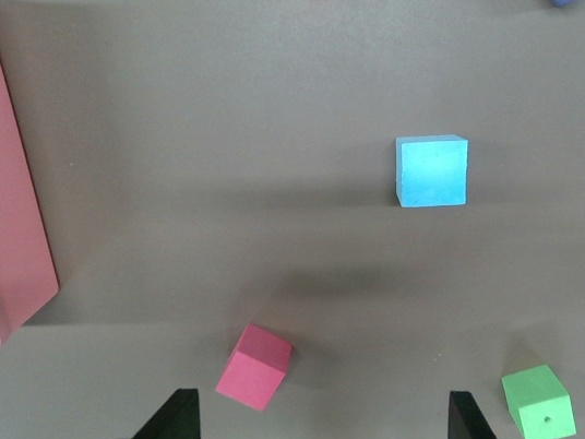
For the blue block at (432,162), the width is 0.06 metres.
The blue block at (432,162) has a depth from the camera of 0.39 metres.
